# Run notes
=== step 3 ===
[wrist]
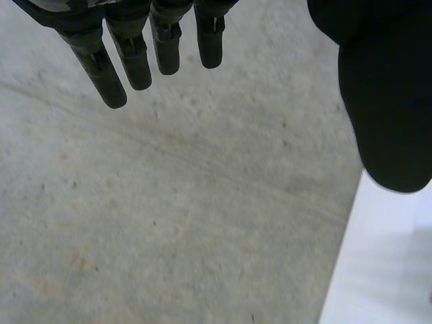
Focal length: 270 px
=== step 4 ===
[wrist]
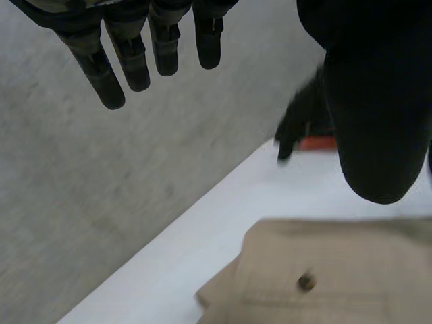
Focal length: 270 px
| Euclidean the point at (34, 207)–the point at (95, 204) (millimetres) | 113 |
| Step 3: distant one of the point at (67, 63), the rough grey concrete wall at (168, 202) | point at (67, 63) |
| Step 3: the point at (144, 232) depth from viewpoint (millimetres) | 471 |
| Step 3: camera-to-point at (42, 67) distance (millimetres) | 568 |
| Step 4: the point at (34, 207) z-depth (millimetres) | 517 |
